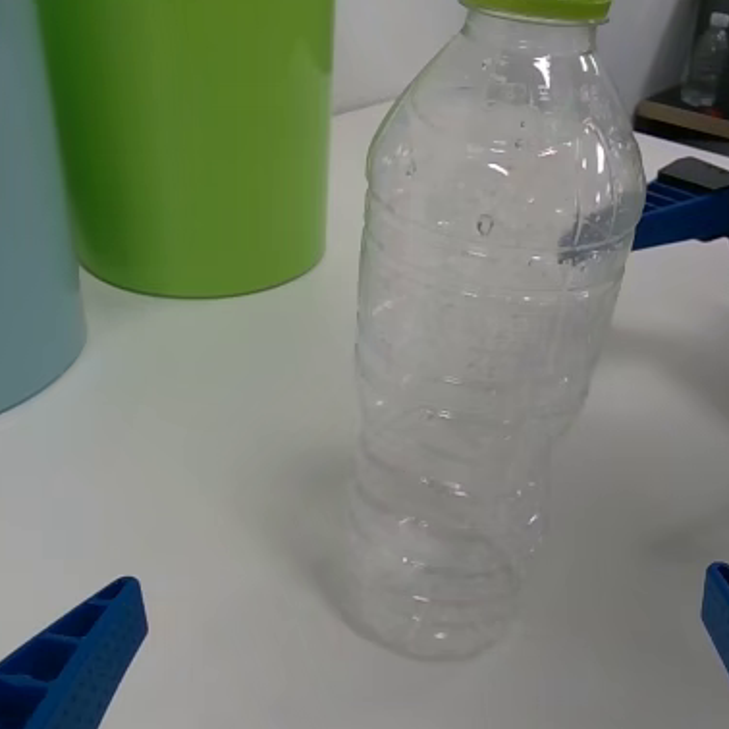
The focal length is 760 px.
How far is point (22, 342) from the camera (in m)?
0.317
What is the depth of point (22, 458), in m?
0.303
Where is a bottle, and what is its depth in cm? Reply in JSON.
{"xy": [502, 213], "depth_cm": 15.6}
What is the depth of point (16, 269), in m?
0.302
